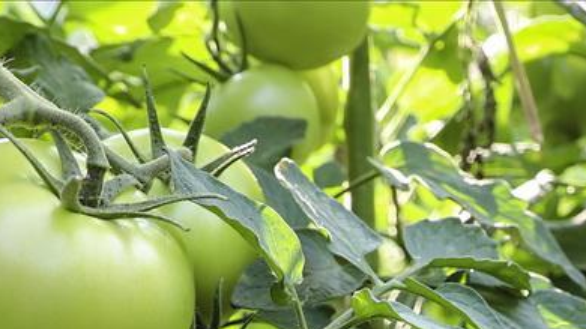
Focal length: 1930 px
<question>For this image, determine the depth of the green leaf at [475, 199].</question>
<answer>I'd estimate 0.671 m.</answer>
